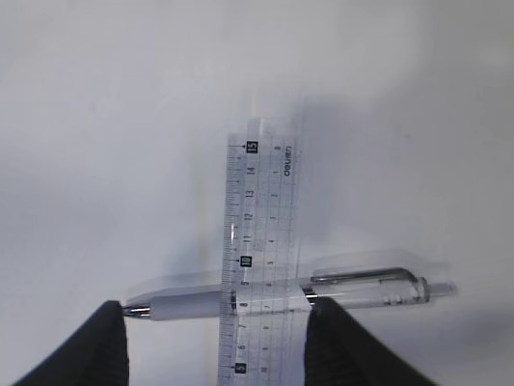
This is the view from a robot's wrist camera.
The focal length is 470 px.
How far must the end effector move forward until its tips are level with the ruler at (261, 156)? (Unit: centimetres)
9.3 centimetres

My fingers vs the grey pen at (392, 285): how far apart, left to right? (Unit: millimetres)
80 millimetres to the right

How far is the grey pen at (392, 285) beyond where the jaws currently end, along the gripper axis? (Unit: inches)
2.9 inches

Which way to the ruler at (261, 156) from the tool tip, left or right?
Right

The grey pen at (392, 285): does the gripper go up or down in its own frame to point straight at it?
Down

